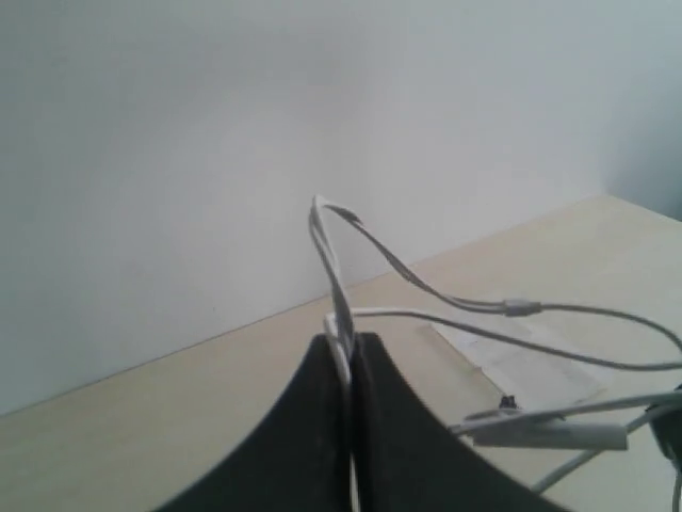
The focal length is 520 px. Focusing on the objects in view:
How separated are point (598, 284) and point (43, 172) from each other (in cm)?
71.6

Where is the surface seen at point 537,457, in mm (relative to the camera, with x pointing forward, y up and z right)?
(515, -218, 193)

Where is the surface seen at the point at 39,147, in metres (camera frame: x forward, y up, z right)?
(0.475, 0.076, -0.268)

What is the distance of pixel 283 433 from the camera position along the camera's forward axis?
7.7 centimetres

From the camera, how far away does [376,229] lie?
0.75m

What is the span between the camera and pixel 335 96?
0.61m

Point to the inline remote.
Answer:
(549,432)

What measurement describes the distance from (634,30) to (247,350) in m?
0.78

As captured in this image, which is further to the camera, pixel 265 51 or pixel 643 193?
pixel 643 193

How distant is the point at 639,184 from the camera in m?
1.08

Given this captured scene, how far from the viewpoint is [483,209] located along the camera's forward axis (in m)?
0.85

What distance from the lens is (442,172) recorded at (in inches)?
30.07

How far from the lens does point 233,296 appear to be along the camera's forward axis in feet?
2.18

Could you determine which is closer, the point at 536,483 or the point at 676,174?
the point at 536,483

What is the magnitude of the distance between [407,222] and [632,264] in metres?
0.36

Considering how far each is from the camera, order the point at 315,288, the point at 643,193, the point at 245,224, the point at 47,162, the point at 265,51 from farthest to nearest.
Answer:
the point at 643,193 > the point at 315,288 > the point at 245,224 > the point at 265,51 > the point at 47,162

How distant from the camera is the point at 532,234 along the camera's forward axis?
897mm

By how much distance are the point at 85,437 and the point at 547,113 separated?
0.76 metres
